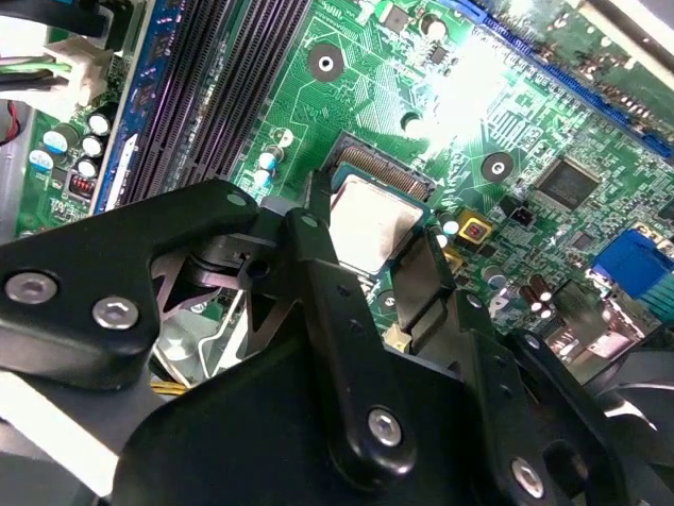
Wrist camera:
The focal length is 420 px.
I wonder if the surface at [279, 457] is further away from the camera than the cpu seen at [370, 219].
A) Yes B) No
B
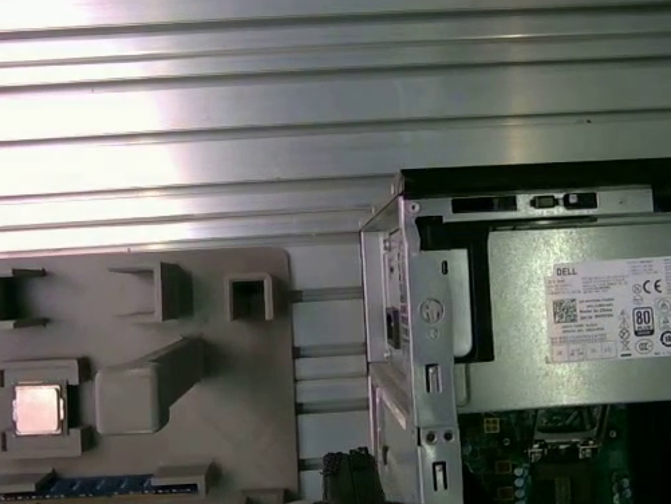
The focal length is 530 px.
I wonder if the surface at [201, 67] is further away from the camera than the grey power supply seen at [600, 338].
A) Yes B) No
A
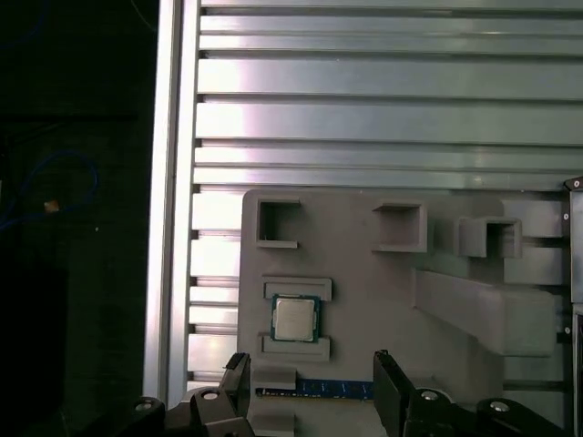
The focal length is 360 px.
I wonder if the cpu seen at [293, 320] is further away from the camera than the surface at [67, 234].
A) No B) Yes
A
